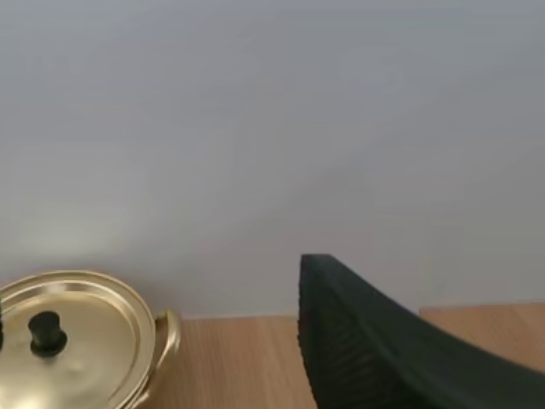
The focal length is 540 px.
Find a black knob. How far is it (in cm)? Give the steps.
Pixel: (46, 332)
Endpoints: (45, 311), (50, 356)
Size in pixels = sqrt((50 - 45)^2 + (356 - 311)^2) = 45 px
Actual size ≈ 3.5 cm
Depth = focal length * actual size / size in pixels = 540 * 3.5 / 45 = 42.0 cm
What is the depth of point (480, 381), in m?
0.063
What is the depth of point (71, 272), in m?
0.483
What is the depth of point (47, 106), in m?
0.419
